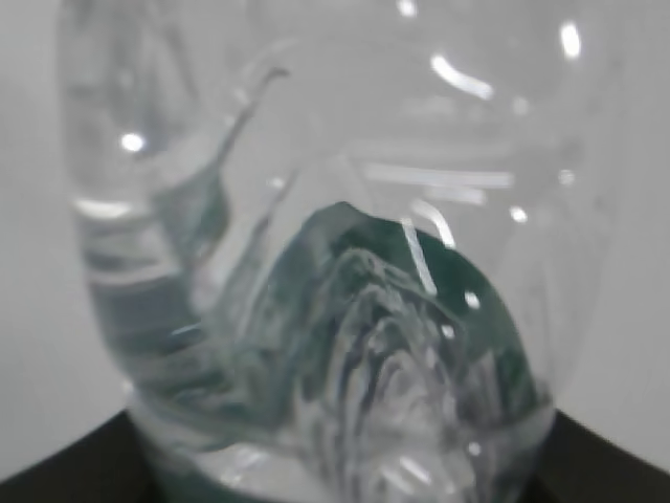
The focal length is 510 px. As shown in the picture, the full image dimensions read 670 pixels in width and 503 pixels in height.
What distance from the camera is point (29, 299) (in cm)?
22.9

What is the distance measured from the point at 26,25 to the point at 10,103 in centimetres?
5.8

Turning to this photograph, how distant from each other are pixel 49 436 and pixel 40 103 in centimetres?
16.9

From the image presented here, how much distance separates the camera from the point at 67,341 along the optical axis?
240mm

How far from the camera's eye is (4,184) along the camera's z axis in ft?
0.78

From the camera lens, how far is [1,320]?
0.697 feet

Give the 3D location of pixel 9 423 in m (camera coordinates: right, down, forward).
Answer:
(-0.127, 0.074, 0.200)

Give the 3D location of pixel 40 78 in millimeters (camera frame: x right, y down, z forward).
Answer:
(-162, -84, 281)

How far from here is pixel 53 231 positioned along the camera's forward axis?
10.05 inches

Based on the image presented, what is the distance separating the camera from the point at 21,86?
267 mm

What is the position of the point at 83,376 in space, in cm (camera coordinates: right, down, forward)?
(-11.9, 6.7, 24.2)

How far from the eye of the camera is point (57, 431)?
220mm

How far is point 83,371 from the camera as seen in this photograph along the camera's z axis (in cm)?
24.3

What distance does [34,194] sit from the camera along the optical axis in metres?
0.25

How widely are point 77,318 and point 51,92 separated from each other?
0.13m

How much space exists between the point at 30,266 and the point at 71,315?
0.097 ft
